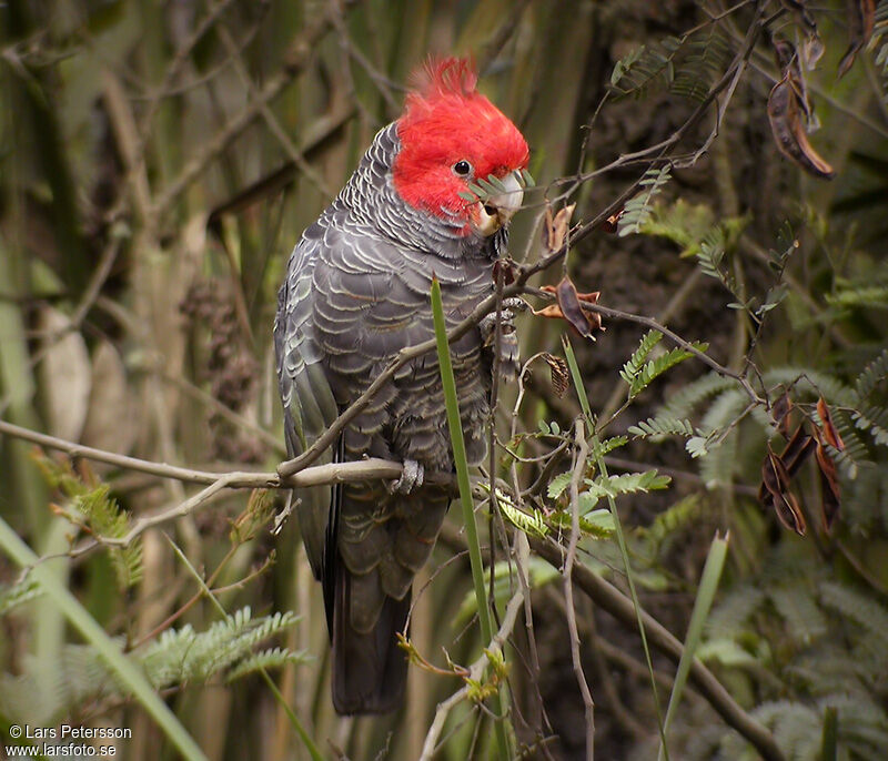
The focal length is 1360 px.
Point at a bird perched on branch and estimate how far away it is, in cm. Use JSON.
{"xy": [367, 330], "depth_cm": 66.3}
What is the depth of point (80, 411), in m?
0.934
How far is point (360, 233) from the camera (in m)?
0.684
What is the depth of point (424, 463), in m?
0.684
